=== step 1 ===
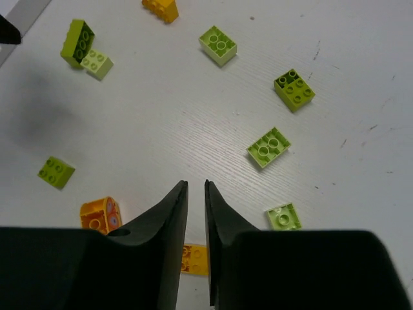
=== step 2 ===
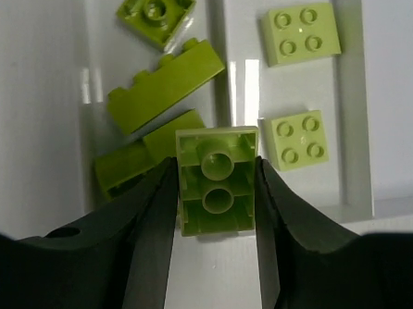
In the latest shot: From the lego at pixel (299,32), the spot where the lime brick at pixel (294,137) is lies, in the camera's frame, 0.1 inches left, 2.4 inches down and 0.1 inches back.
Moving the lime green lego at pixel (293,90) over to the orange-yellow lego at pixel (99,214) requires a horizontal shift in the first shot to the left.
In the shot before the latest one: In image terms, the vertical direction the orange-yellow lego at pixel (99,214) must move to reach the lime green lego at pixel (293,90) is up.
